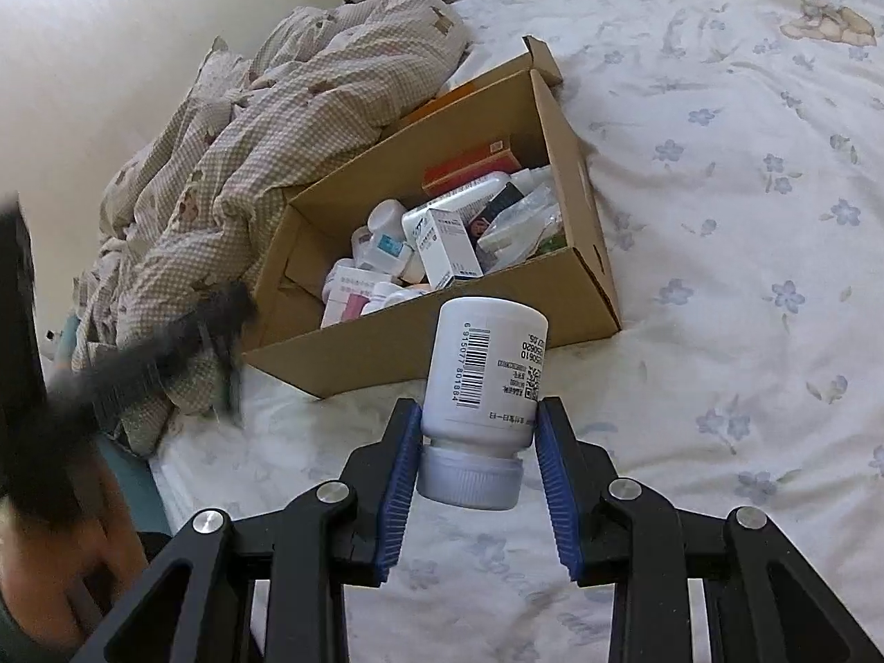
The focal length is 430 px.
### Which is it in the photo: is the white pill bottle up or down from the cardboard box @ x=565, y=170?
down

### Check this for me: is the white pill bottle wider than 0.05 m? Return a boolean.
False

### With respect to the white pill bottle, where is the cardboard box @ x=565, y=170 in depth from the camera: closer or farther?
farther

